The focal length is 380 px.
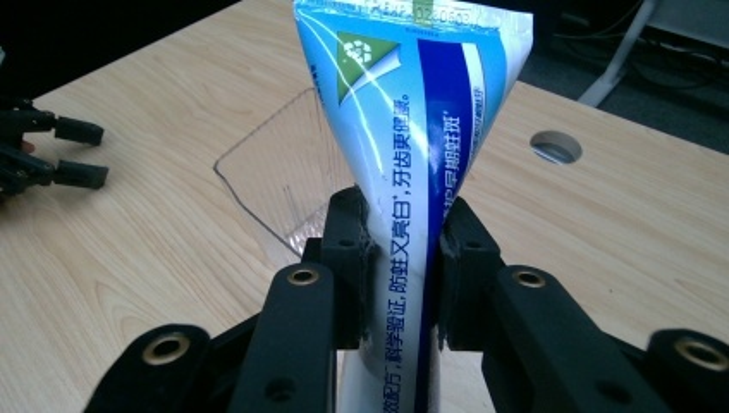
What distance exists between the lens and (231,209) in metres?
0.345

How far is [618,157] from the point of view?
363mm

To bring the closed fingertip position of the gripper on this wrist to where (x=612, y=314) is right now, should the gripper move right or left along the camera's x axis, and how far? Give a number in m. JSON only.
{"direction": "right", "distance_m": 0.171}

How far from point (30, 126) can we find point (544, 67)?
1698 mm

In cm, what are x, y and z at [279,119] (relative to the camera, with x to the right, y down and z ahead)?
(-5.6, -5.8, 24.9)

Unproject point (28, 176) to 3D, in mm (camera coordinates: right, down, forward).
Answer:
(-281, -25, 310)

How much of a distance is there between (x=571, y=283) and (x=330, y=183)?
207 millimetres

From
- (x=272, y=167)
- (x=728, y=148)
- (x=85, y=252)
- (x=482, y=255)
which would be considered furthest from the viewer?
(x=728, y=148)

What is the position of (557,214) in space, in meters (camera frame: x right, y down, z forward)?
(0.169, 0.007, 0.324)

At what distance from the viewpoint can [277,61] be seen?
1.631 ft

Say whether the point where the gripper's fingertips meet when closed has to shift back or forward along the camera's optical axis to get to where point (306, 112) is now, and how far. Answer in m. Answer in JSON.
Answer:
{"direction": "forward", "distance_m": 0.151}

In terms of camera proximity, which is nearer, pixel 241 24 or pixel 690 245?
pixel 690 245

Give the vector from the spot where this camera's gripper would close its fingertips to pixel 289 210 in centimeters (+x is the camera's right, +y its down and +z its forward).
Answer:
(-6.9, -0.3, 19.4)

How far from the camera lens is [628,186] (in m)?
0.340

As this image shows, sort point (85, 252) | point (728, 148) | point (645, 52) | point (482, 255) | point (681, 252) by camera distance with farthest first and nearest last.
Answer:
1. point (645, 52)
2. point (728, 148)
3. point (85, 252)
4. point (681, 252)
5. point (482, 255)

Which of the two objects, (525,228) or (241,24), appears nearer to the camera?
(525,228)

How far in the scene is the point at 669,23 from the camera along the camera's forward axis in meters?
1.241

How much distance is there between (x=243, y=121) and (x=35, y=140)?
0.234m

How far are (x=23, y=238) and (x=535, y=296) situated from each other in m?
0.433

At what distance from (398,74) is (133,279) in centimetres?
31.4

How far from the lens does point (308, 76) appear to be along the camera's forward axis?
472 millimetres

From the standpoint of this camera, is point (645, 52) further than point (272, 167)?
Yes

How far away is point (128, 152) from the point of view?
40.1cm

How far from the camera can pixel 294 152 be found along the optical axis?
276mm

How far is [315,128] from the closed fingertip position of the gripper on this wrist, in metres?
0.182

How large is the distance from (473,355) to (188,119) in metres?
0.385

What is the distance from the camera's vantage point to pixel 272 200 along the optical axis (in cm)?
28.3
